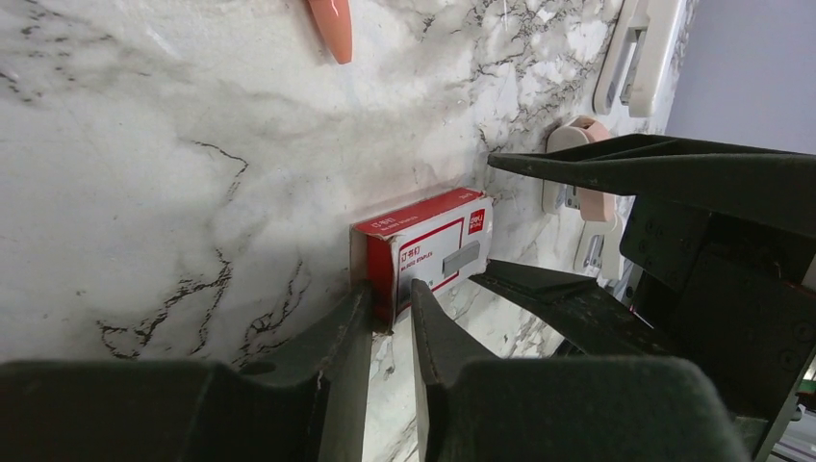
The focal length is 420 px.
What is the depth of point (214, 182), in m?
0.10
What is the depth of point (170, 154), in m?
0.09
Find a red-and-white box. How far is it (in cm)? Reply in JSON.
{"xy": [423, 243], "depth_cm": 15.1}
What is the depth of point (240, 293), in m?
0.11
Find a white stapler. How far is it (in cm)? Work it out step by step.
Location: (650, 19)
Edges: (609, 47), (670, 65)
Size in the image = √((670 − 609)² + (65 − 47)²) = 64 px
Actual size ≈ 4.5 cm
Depth = focal length × actual size / size in the image = 420 × 4.5 / 64 = 29.5 cm
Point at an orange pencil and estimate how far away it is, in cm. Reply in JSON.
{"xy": [327, 19], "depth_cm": 10.4}
